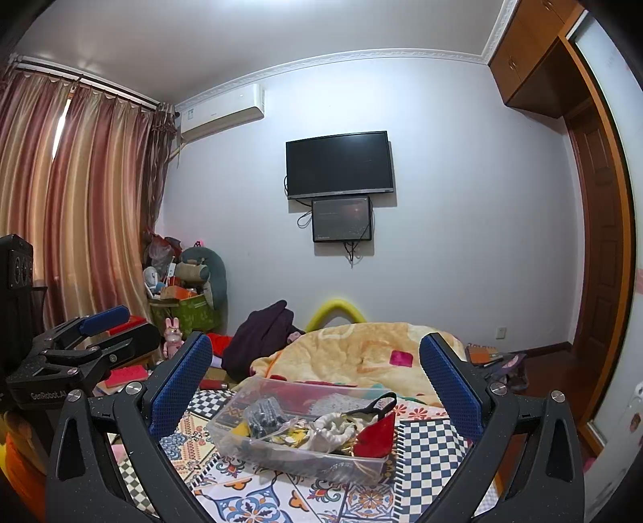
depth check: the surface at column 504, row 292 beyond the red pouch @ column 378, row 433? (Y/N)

Y.

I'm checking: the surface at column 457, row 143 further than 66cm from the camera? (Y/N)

Y.

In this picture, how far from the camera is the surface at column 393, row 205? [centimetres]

160

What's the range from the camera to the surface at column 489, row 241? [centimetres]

143

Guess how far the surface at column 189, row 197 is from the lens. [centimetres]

202

